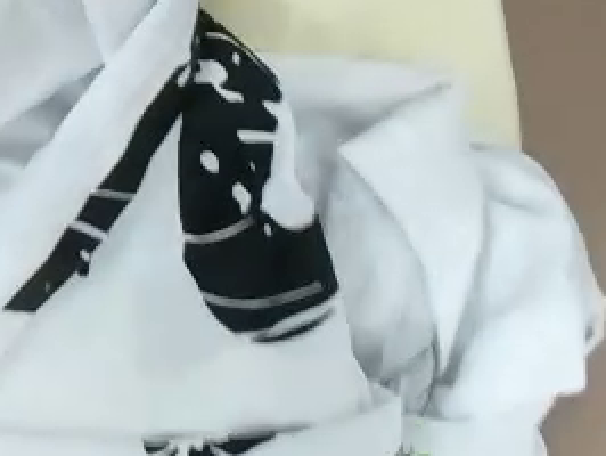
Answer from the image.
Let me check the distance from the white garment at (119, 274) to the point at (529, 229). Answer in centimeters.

Roughly 10.3 cm.

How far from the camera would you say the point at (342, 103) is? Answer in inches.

Roughly 7.2 in.

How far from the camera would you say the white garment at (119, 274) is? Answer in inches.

Roughly 6.9 in.

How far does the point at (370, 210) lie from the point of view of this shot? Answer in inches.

Roughly 7.2 in.

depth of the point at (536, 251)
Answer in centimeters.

Roughly 20.7 cm.

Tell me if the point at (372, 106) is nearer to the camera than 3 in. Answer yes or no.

No.

